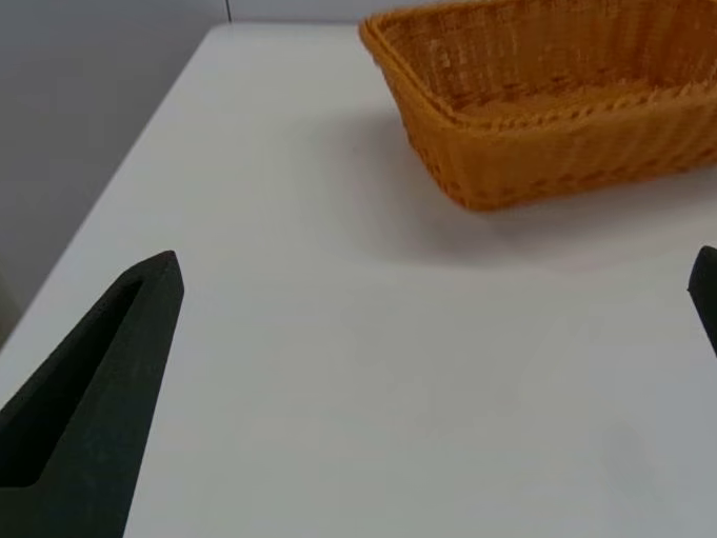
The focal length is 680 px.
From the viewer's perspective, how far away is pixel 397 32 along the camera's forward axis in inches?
20.65

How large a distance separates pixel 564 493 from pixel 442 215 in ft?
0.742

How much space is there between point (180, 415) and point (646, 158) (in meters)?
0.360

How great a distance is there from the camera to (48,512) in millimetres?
72

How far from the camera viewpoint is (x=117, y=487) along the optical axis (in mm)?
89

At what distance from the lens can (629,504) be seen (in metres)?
0.305

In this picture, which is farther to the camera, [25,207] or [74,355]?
[25,207]

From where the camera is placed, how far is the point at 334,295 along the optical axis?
419 mm

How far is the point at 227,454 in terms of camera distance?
13.14 inches

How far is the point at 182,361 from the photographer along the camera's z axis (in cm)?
38.1

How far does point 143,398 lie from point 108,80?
2.616ft

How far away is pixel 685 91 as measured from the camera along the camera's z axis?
0.430 m

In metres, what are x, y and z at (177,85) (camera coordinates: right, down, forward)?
(-0.163, -0.165, 0.631)

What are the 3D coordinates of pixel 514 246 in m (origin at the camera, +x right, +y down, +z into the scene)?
(0.105, -0.015, 0.452)

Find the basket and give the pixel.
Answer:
(593, 92)

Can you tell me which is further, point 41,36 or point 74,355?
point 41,36

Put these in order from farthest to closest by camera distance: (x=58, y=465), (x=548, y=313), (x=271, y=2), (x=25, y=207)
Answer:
(x=25, y=207), (x=271, y=2), (x=548, y=313), (x=58, y=465)
